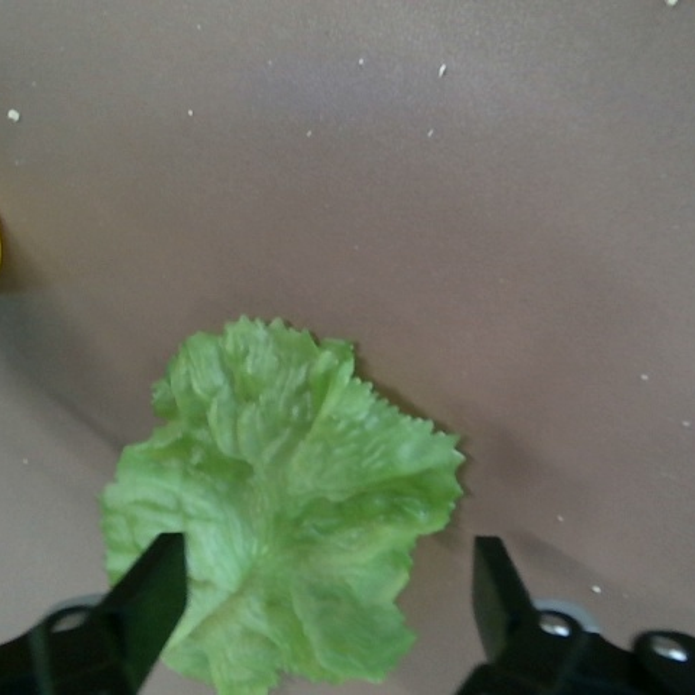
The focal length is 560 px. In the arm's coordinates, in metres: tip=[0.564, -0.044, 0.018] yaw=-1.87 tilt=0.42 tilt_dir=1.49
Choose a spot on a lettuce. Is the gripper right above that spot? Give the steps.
Lettuce: at (301, 488)
Going straight down, the gripper lands at: (348, 538)
Error right in the picture ≈ -0.016 m
Error up in the picture ≈ 0.014 m
Picture right, in the arm's axes = (cos(yaw), sin(yaw)) = (cos(-1.87), sin(-1.87)) = (-0.295, -0.956)
Picture up, in the arm's axes = (-sin(yaw), cos(yaw)) = (0.956, -0.295)
Move = error right × picture right + error up × picture up = -0.016 × (-0.295, -0.956) + 0.014 × (0.956, -0.295) = (0.018, 0.011) m
Target = tip + move = (0.564, -0.044) + (0.018, 0.011) = (0.582, -0.033) m
Length of the move = √(0.018² + 0.011²) = 0.021 m
Lined up (within 0.02 m)? 0.021 ≥ 0.02, so no
